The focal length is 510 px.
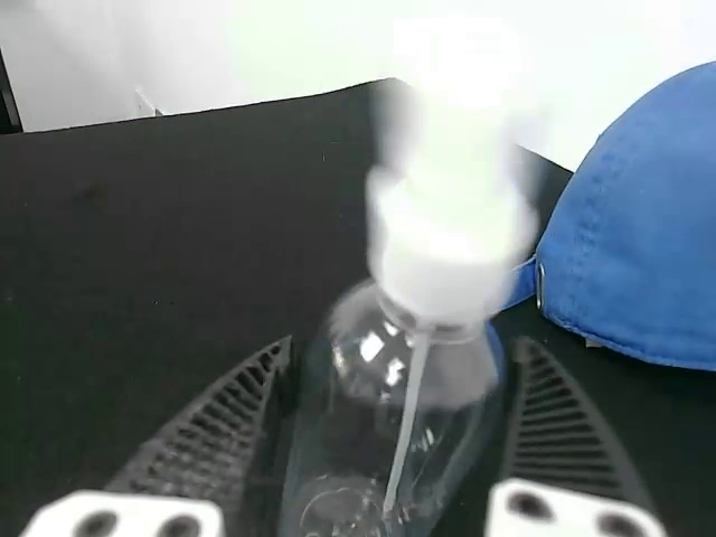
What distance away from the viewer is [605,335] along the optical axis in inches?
8.80
